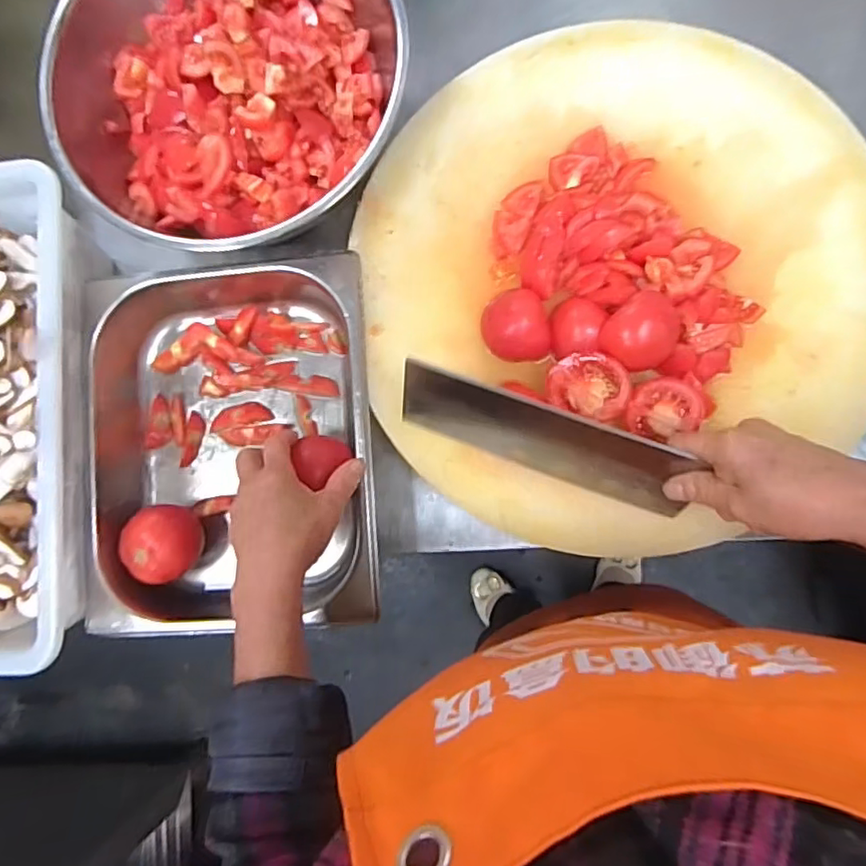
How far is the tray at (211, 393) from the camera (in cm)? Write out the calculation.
Opposite edges: (228, 267), (225, 632)
Actual span ≈ 34.3 cm
Apparent span = √((228 - 225)² + (632 - 267)²) = 365 px
Focal length ≈ 610 px
Distance from the camera = focal length · actual span / apparent span = 610 · 34.3 / 365 = 57.3 cm
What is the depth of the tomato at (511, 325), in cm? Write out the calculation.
Opposite edges: (515, 288), (515, 362)
Actual span ≈ 6.2 cm
Apparent span = 362 - 288 = 74 px
Distance from the camera = focal length · actual span / apparent span = 610 · 6.2 / 74 = 51.1 cm
